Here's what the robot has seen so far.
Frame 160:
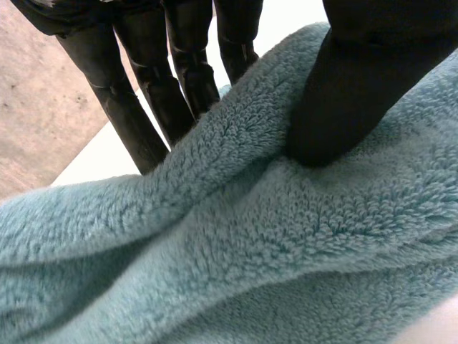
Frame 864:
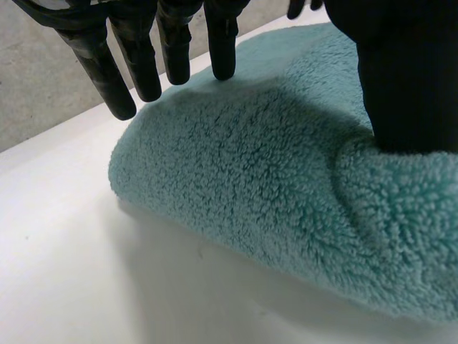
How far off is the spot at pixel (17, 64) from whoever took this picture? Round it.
48 cm.
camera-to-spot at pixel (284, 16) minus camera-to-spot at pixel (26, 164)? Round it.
34 cm.
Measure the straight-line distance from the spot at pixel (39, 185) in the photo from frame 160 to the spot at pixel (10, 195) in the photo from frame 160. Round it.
5 cm.
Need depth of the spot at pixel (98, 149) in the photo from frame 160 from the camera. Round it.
55 cm.
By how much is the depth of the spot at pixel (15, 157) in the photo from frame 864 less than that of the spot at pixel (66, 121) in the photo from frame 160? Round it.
14 cm.
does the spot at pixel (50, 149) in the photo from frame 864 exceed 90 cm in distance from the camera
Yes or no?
No.
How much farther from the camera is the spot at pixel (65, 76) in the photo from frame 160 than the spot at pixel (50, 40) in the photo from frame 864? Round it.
10 cm.
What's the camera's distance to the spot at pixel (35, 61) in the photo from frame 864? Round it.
49 cm.
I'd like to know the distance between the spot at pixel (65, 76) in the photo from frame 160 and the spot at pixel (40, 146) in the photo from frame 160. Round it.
16 cm.
